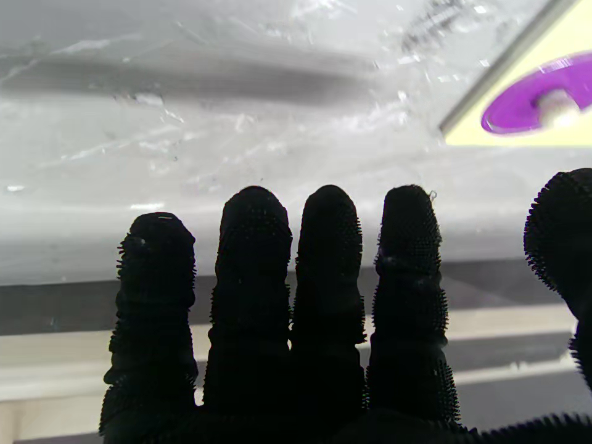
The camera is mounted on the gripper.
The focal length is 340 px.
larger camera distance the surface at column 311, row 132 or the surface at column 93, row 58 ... The surface at column 311, row 132.
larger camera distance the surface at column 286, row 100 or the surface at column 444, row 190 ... The surface at column 444, row 190.
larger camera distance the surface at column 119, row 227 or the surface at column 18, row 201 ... The surface at column 119, row 227.
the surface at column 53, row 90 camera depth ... 105 millimeters.
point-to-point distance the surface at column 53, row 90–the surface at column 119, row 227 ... 142 millimeters.
